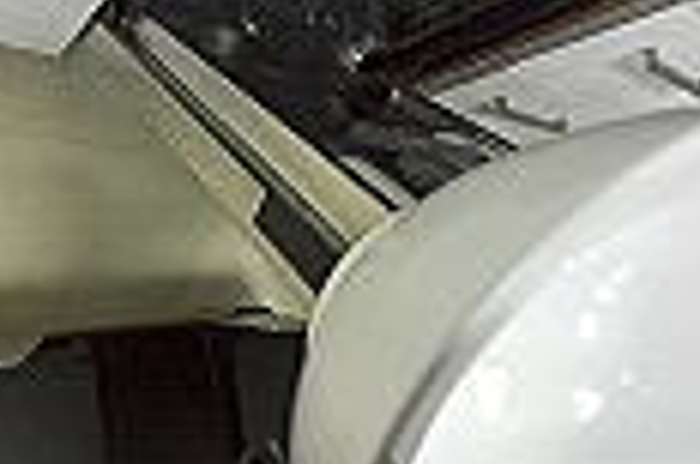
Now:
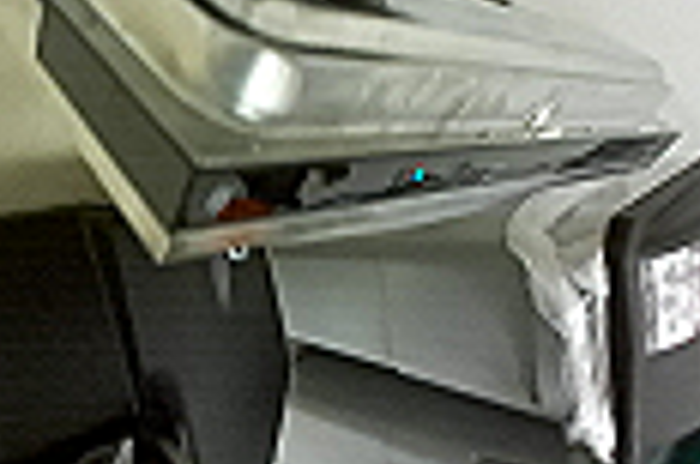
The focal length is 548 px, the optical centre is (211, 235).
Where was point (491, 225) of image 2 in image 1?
hidden
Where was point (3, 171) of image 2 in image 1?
[129, 285]
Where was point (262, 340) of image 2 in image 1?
hidden
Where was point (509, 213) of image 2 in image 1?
hidden
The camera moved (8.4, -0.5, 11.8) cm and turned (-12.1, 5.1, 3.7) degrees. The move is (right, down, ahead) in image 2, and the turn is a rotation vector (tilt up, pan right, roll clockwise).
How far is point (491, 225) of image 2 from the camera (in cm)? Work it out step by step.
Same point in image 1: hidden, so can't triangulate
Estimated depth: about 67.8 cm
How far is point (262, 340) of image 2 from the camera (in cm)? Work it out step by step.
Same point in image 1: hidden, so can't triangulate
Estimated depth: about 72.5 cm
